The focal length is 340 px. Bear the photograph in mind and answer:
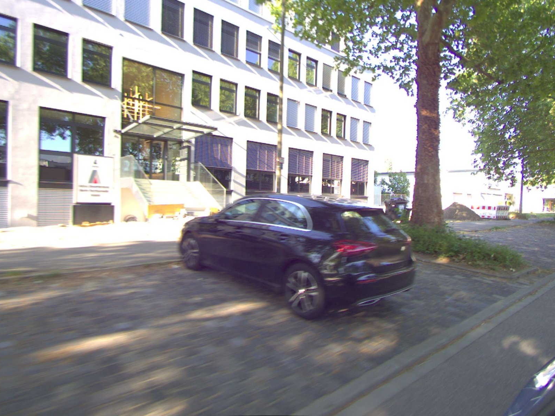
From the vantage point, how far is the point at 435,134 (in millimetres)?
8808

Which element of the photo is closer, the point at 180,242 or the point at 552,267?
the point at 180,242

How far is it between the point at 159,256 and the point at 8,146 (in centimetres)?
1152

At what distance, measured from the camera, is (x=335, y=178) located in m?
27.4

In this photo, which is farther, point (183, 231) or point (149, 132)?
point (149, 132)

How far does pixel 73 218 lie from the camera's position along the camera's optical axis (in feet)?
37.4

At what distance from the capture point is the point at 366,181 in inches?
1190

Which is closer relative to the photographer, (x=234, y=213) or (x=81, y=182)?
(x=234, y=213)

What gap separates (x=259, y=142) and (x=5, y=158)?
13.3 metres

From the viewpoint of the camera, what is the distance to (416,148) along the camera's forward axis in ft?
29.7

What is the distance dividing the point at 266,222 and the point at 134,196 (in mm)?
14053

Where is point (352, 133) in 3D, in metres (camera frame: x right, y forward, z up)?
(6.16, 28.49, 5.91)

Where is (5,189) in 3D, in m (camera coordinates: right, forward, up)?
(-10.88, 13.47, 0.73)

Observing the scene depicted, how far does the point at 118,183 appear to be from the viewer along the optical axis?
53.4ft

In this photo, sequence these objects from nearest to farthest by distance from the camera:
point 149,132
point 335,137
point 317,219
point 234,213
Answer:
point 317,219, point 234,213, point 149,132, point 335,137

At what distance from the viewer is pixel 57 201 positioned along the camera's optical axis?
14726 millimetres

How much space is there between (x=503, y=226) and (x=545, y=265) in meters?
11.4

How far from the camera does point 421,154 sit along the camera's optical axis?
895cm

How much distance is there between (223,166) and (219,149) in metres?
2.87

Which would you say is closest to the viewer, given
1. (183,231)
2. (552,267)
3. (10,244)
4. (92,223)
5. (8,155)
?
(183,231)

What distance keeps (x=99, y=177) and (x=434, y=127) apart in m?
10.7

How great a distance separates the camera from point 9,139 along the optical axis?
1345cm

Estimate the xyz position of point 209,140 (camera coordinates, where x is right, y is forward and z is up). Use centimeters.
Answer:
(-393, 1965, 374)
